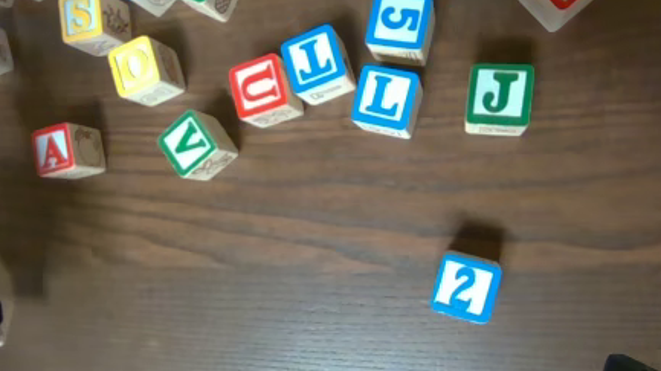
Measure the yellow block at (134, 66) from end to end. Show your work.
Actual size ≈ 3.0 cm
Endpoints: (127, 43), (142, 89)
Size in the image = √((142 - 127)² + (89 - 43)²) = 48 px
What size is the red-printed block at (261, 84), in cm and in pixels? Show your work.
Actual size ≈ 3.8 cm
Endpoints: (253, 59), (275, 125)
Size in the image = √((275 - 253)² + (125 - 59)²) = 70 px
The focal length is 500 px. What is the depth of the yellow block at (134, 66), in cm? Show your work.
Distance = focal length · actual size / size in the image = 500 · 3.0 / 48 = 31.2 cm
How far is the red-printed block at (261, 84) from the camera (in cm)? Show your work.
Distance = focal length · actual size / size in the image = 500 · 3.8 / 70 = 27.1 cm
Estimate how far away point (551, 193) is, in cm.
26.4
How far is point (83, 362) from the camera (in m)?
0.347
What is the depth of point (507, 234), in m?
0.271
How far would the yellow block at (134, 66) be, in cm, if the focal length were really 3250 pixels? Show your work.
Distance = focal length · actual size / size in the image = 3250 · 3.0 / 48 = 203.1 cm
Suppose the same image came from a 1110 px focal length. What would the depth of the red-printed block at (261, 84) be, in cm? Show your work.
Distance = focal length · actual size / size in the image = 1110 · 3.8 / 70 = 60.3 cm
